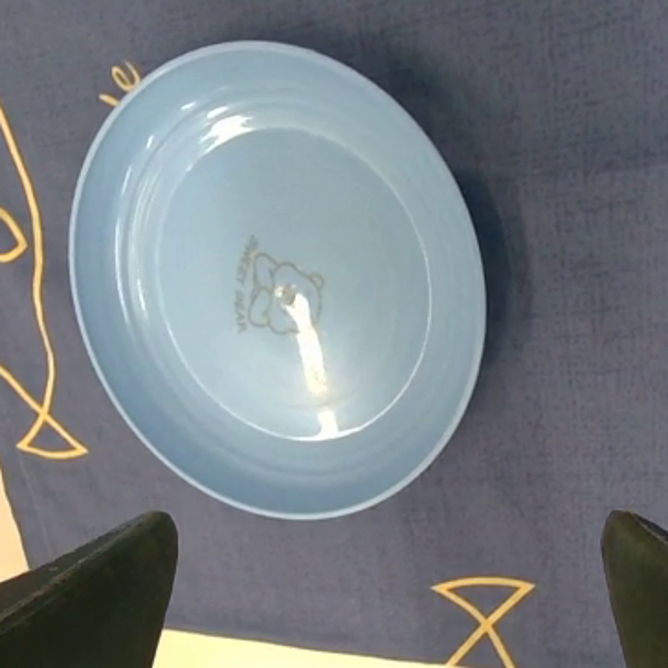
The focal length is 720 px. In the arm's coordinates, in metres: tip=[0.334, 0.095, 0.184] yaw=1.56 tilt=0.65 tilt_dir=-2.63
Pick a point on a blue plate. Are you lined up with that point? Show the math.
Blue plate: at (278, 270)
Spot straight below the gripper: (533, 358)
Error right in the picture ≈ -0.115 m
Error up in the picture ≈ 0.030 m
Picture right, in the arm's axes = (cos(yaw), sin(yaw)) = (cos(1.56), sin(1.56)) = (0.011, 1.000)
Picture up, in the arm's axes = (-sin(yaw), cos(yaw)) = (-1.000, 0.011)
Move = error right × picture right + error up × picture up = -0.115 × (0.011, 1.000) + 0.030 × (-1.000, 0.011) = (-0.031, -0.115) m
New position = tip + move = (0.334, 0.095) + (-0.031, -0.115) = (0.303, -0.020) m
Distance to move = √((-0.031)² + (-0.115)²) = 0.119 m
Lined up (within 0.02 m)? 0.119 ≥ 0.02, so no
